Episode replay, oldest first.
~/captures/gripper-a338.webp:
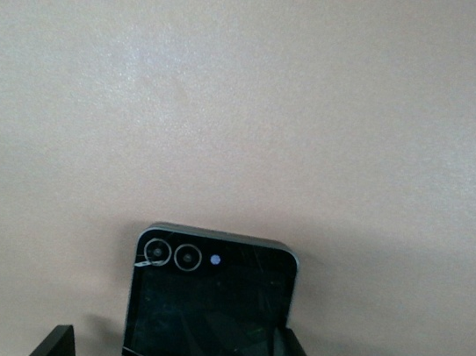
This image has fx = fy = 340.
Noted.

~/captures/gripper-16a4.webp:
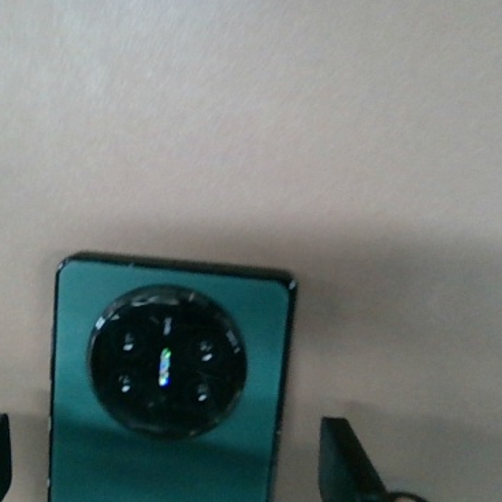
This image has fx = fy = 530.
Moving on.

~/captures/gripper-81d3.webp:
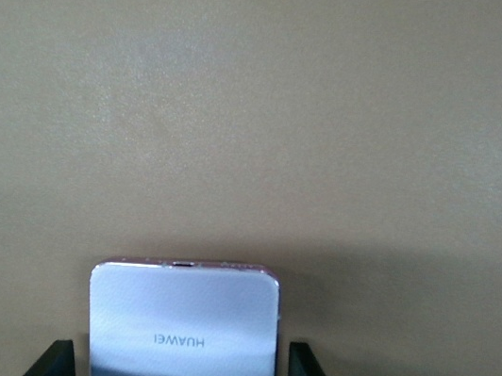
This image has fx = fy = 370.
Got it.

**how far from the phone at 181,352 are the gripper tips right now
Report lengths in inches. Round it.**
approx. 1 in

